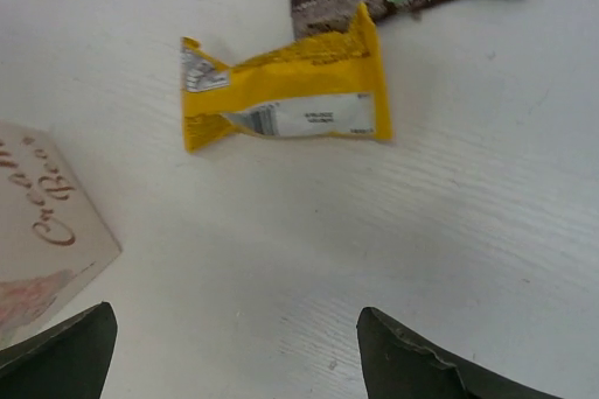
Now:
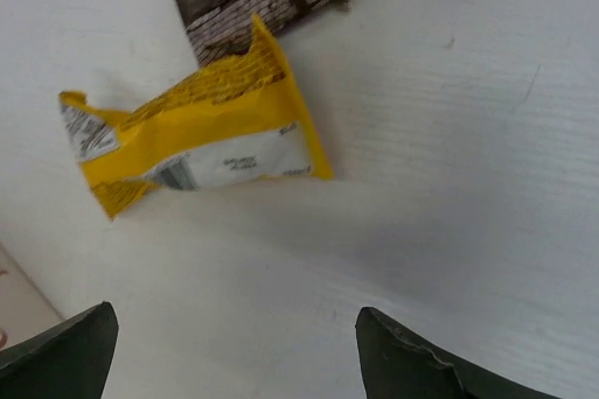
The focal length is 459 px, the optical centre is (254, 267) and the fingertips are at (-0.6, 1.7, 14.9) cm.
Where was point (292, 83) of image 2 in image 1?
[376, 60]
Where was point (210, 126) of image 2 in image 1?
[304, 82]
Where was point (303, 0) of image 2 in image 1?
[392, 3]
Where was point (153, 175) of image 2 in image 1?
[245, 115]
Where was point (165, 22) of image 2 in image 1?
[270, 3]
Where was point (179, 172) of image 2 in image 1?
[265, 117]
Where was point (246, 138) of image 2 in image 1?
[329, 97]
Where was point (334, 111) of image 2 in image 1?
[396, 93]
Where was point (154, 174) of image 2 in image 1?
[247, 114]
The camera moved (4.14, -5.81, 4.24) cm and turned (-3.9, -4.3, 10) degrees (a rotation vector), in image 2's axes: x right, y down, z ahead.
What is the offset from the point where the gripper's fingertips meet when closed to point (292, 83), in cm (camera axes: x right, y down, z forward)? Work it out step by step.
Same point in image 1: (376, 60)
Lens distortion: small
Corrected for the turn = (376, 60) rotated by (3.9, 4.3, -10) degrees = (375, -6)
Shift in y = -6 - 83 = -89 px
Pixels from centre = -6 - 267 = -273 px
Depth = (focal length * move down - pixels from centre * move ahead) / shift = (459 * (-5.81) - (-273) * 4.24) / (-89) = (-2666.79 - (-1157.52)) / (-89) = -1509.27 / (-89) = 17.0 cm
Right of the camera = (x - centre x) * depth / focal length = (292 - 254) * 17.0 / 459 = 1.4 cm
Down from the camera = (y - centre y) * depth / focal length = (83 - 267) * 17.0 / 459 = -6.8 cm
Offset = (right, down, depth) - fingertips = (1.4, -6.8, 17.0) - (-0.6, 1.7, 14.9) = (2.0, -8.5, 2.1) cm
Would the fingertips close on that exact spot? no
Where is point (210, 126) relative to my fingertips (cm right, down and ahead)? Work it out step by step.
Same point in image 1: (304, 82)
Lens distortion: small
Corrected for the turn = (304, 82) rotated by (3.9, 4.3, -10) degrees = (304, 34)
Shift in x = 304 - 210 = 94 px
Pixels from centre = 304 - 254 = 50 px
Depth = (focal length * move right - pixels from centre * move ahead) / shift = (459 * 4.14 - 50 * 4.24) / 94 = (1900.26 - 212) / 94 = 1688.26 / 94 = 18.0 cm
Right of the camera = (x - centre x) * depth / focal length = (210 - 254) * 18.0 / 459 = -1.7 cm
Down from the camera = (y - centre y) * depth / focal length = (126 - 267) * 18.0 / 459 = -5.5 cm
Offset = (right, down, depth) - fingertips = (-1.7, -5.5, 18.0) - (-0.6, 1.7, 14.9) = (-1.1, -7.2, 3.1) cm
Would the fingertips close on that exact spot? no
